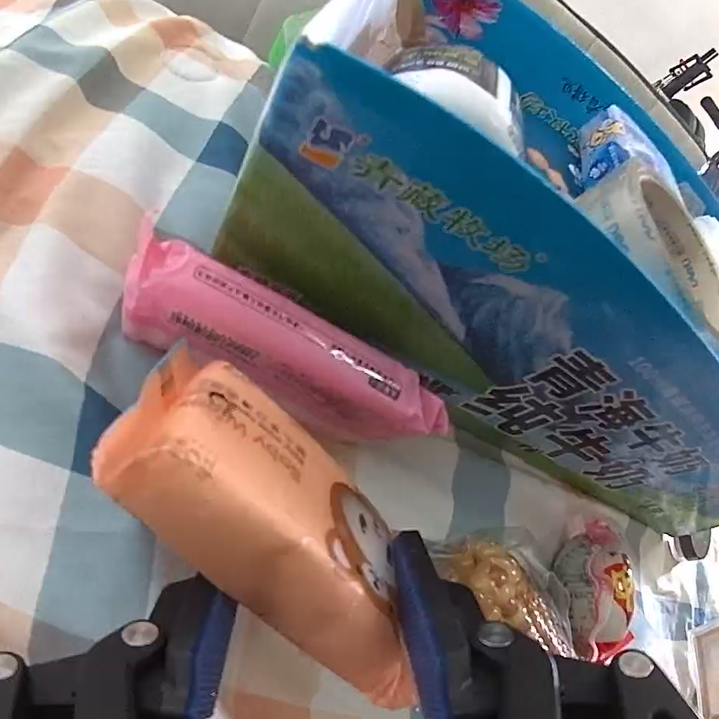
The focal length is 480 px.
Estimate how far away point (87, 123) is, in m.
0.158
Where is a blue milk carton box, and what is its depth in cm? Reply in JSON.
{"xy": [443, 246], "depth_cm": 11.0}
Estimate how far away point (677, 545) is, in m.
0.264
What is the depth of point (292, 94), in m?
0.082
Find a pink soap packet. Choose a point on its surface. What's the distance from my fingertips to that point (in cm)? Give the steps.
Where the fingertips would meet: at (310, 542), depth ≈ 13.1 cm
Pink soap packet: at (352, 394), depth ≈ 13.1 cm
Ahead = object depth − fingertip depth = 13.1 − 13.1 = 0.0 cm
Right of the fingertips ≈ 1.1 cm
Down from the fingertips ≈ -4.1 cm
Total distance = √(ahead² + right² + down²) = √(0.0² + 1.1² + (-4.1)²) = 4.2 cm
